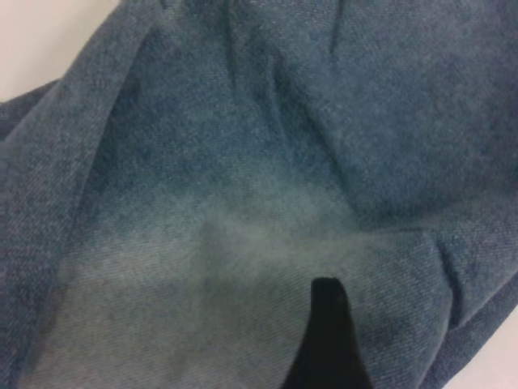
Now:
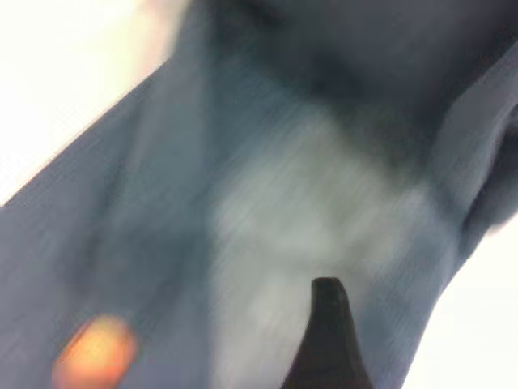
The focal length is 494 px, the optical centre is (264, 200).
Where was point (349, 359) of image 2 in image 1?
on the gripper
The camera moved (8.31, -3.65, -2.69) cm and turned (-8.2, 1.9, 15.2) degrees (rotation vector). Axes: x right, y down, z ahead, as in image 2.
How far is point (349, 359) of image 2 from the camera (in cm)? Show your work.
Match in image 1: it moves with the camera, so can't triangulate
Estimated depth: about 9.0 cm
